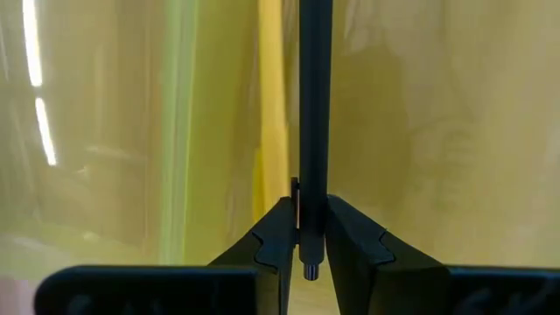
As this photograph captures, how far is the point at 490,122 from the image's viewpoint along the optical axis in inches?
4.52

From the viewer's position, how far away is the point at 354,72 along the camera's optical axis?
0.388 feet

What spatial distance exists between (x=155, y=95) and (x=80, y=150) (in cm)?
5.6

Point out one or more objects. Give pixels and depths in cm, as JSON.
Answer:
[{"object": "thin black pen", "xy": [312, 104], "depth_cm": 8.9}]

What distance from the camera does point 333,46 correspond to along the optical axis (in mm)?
117

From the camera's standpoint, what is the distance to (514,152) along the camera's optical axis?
0.116 meters

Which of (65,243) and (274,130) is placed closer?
(274,130)

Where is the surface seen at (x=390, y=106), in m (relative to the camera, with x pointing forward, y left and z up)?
(0.119, -0.046, 0.023)

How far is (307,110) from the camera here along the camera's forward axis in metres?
0.090

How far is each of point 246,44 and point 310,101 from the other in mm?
46

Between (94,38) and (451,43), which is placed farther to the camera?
(94,38)

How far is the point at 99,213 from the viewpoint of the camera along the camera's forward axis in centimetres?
15.8

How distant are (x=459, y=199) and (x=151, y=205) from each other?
0.151 meters

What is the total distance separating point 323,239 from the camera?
99 mm

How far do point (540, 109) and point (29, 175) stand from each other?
25.3 centimetres

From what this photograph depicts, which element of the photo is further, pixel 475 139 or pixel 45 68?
pixel 45 68

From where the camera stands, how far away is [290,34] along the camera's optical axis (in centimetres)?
11.6

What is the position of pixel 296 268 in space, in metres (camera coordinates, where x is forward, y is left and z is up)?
(0.136, -0.007, -0.052)
